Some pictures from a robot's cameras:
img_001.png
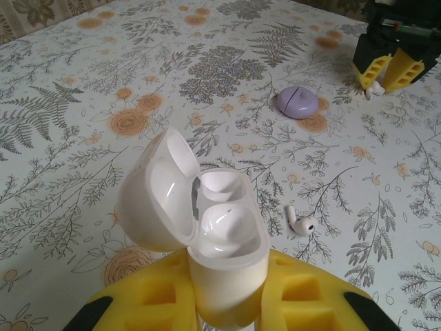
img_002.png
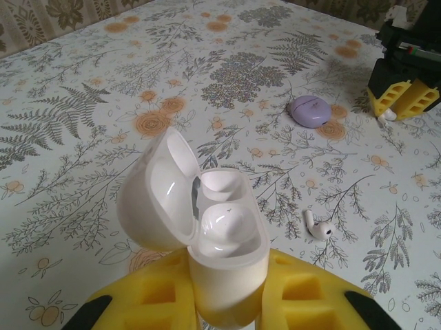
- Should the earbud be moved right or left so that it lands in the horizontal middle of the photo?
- left
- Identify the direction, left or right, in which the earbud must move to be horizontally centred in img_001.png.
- left
